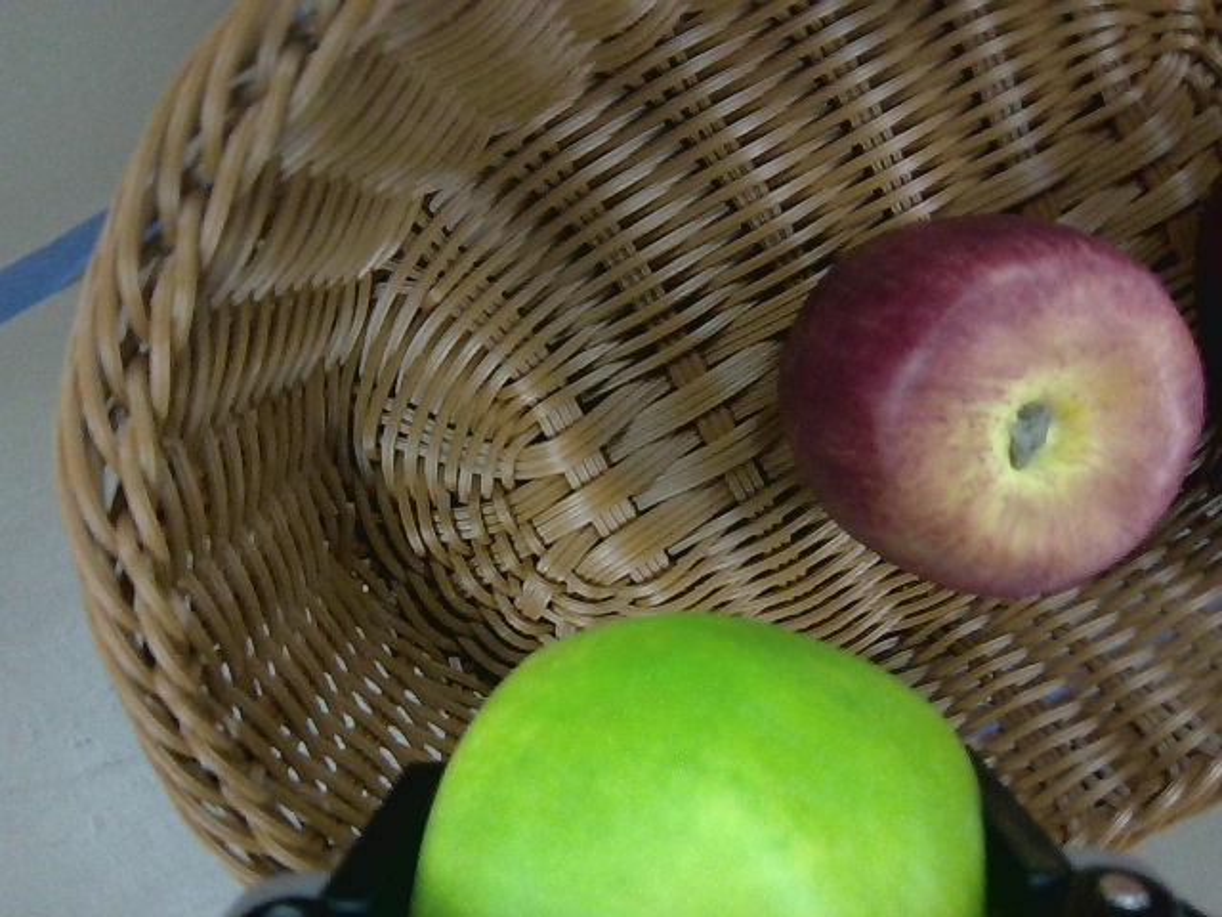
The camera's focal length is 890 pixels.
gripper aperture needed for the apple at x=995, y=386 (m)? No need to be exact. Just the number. 0.08
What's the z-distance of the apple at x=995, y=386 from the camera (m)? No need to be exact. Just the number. 0.16
